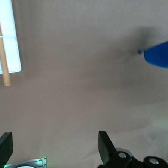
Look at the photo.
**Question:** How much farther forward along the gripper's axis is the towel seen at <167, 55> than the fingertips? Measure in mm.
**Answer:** The towel seen at <167, 55> is 249 mm ahead.

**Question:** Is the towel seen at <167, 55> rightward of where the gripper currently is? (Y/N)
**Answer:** Y

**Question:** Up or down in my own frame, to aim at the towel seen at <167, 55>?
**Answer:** Go up to aim at the towel seen at <167, 55>.

